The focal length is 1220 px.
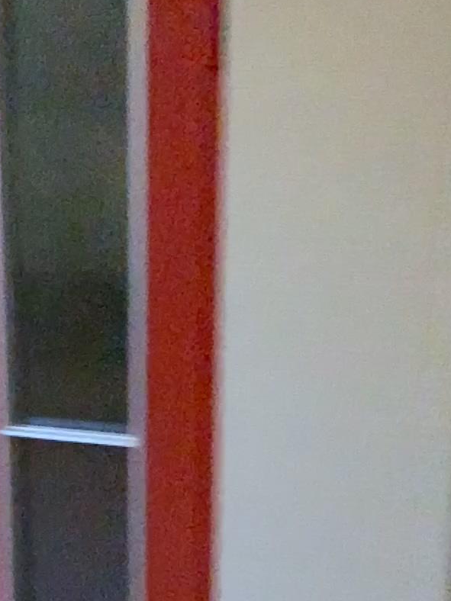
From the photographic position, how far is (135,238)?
2204mm

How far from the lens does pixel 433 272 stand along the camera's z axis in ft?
6.28

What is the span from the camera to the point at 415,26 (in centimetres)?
185

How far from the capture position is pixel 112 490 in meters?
2.30

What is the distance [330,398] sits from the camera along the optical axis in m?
1.95

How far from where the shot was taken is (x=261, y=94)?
1.91 metres

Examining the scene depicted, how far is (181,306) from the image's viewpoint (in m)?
2.10
